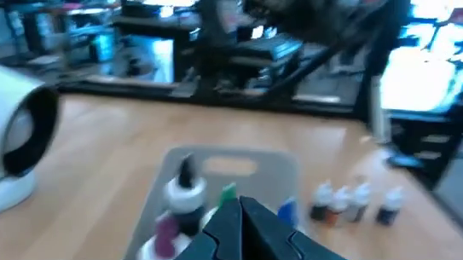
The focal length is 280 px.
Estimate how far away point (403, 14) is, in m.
0.529
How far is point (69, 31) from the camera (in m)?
3.560
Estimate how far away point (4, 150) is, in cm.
25.9
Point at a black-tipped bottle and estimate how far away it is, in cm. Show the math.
Position in the image: (185, 188)
Edges: (168, 206), (205, 188)
Apparent span = √((205 − 168)² + (206 − 188)²) = 41 px
True span ≈ 3.1 cm
Depth = focal length × true span ÷ apparent span = 280 × 3.1 ÷ 41 = 21.2 cm
